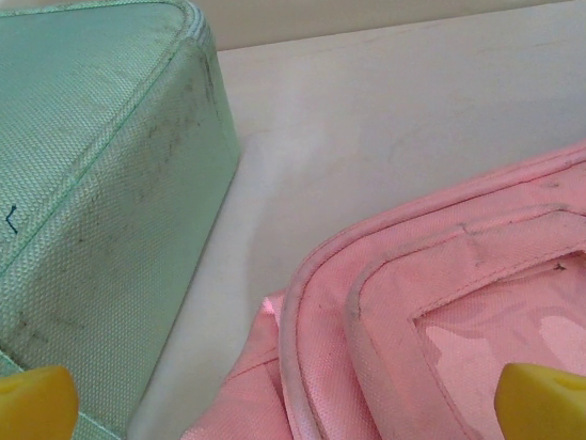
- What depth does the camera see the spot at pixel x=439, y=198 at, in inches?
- 6.5 inches
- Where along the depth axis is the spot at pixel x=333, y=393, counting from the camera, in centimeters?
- 11.2 centimeters
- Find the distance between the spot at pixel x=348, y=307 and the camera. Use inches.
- 5.3 inches
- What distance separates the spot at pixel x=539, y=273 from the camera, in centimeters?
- 13.8 centimeters
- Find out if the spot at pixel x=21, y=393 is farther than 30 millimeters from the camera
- Yep
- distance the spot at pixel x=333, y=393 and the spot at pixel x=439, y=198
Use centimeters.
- 8.9 centimeters
